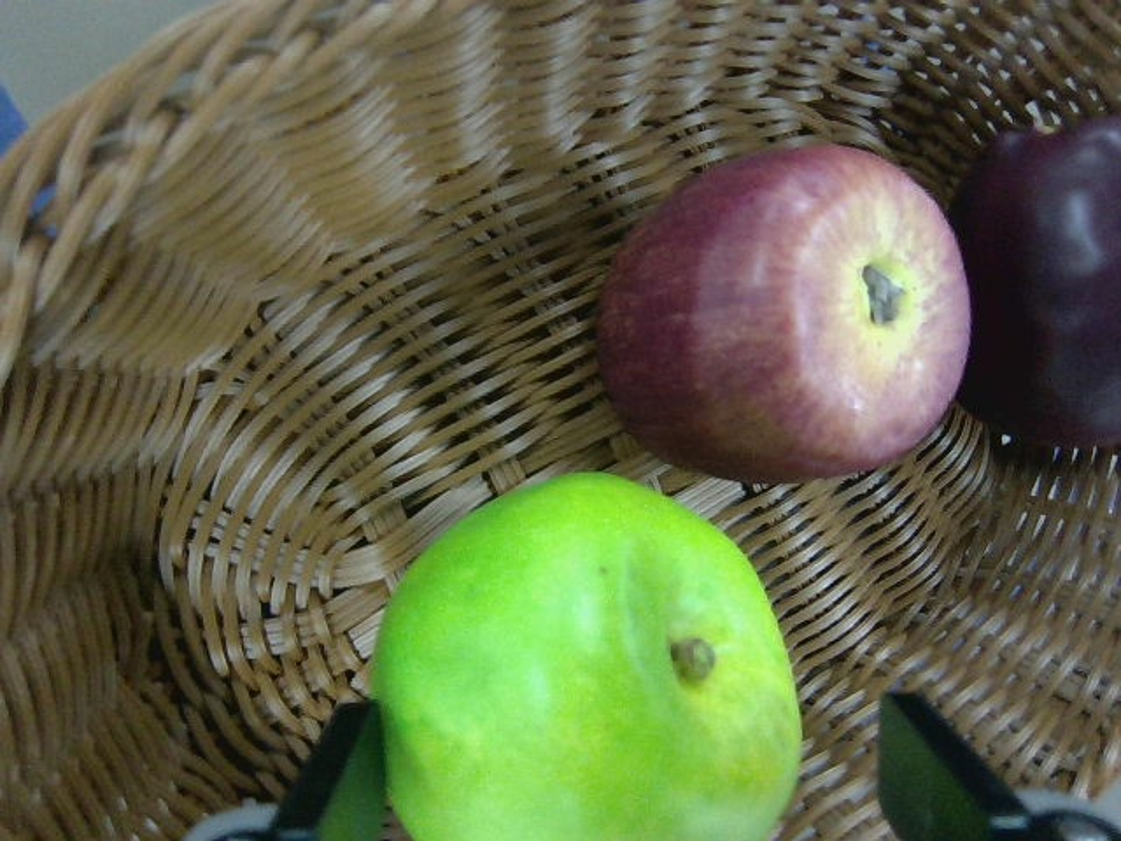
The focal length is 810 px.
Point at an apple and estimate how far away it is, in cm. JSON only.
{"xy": [585, 682], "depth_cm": 12.9}
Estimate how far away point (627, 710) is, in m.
0.129
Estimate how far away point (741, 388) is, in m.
0.163
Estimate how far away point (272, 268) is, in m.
0.175
